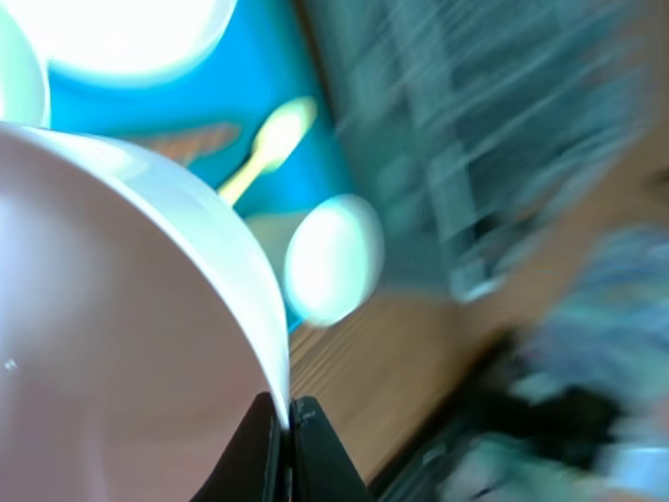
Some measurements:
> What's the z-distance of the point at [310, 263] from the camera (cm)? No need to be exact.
32 centimeters
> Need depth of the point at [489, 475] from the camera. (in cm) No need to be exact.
54 centimeters
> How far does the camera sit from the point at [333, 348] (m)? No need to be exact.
0.47 meters
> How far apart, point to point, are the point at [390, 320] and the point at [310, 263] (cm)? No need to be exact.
25 centimeters
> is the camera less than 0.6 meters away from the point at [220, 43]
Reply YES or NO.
YES
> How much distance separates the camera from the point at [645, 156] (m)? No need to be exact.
0.83 meters
